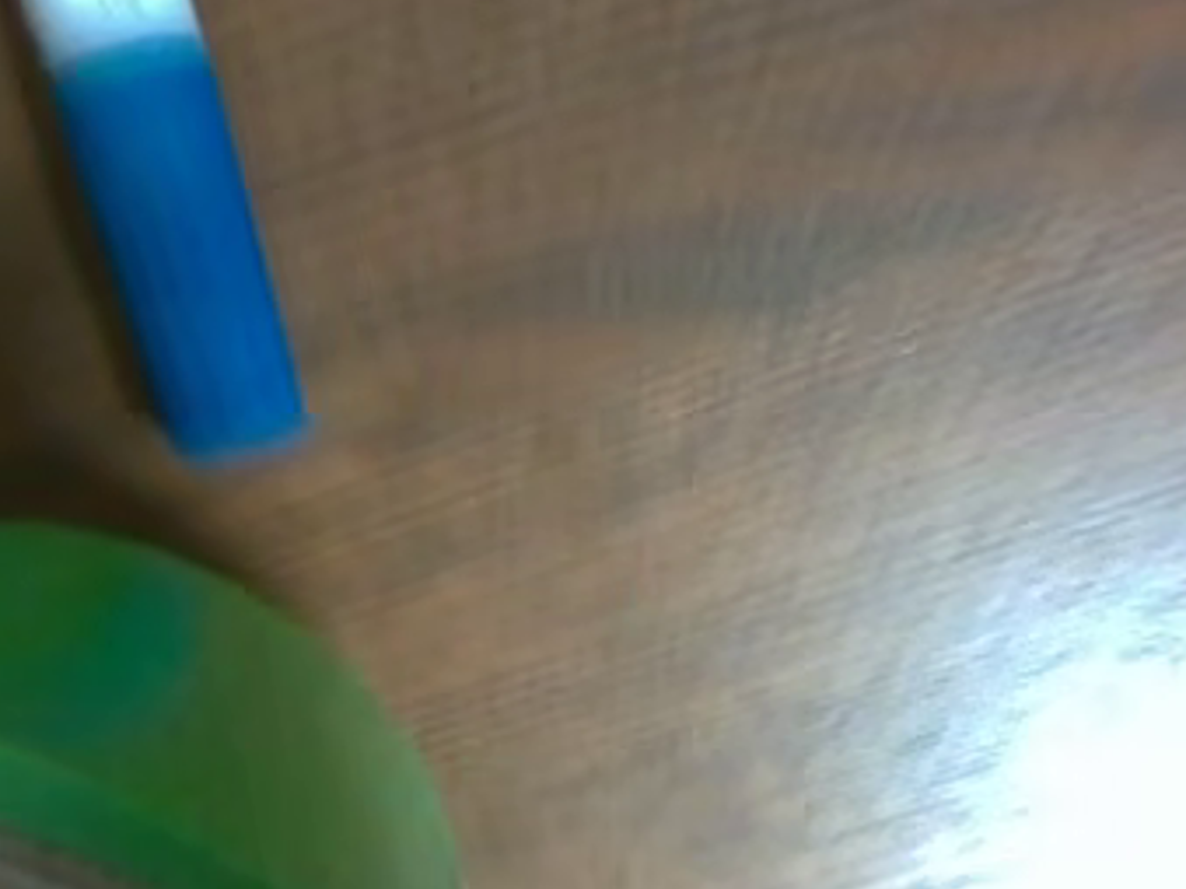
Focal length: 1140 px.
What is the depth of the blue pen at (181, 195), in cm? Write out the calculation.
True size: about 1.5 cm
Endpoints: (98, 222), (241, 177)
Size in pixels = sqrt((241 - 98)^2 + (222 - 177)^2) = 150 px
Distance = focal length * true size / size in pixels = 1140 * 1.5 / 150 = 11.4 cm
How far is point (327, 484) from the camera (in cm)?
12.8
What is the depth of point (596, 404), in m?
0.125
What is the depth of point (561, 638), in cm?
13.2
